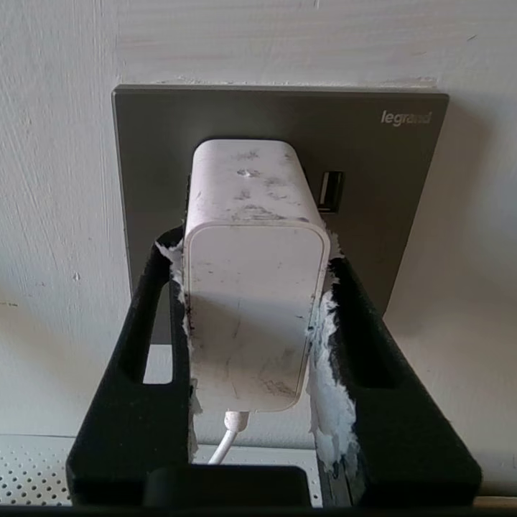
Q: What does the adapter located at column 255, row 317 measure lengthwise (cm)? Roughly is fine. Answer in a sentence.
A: Based on the photo, the length of the adapter located at column 255, row 317 is estimated at 7 centimeters.
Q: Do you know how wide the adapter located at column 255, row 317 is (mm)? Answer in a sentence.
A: The adapter located at column 255, row 317 is roughly 35 millimeters across.
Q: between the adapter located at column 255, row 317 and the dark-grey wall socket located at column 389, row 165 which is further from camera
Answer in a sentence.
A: Between the adapter located at column 255, row 317 and the dark-grey wall socket located at column 389, row 165, the more distant from the lens is the dark-grey wall socket.
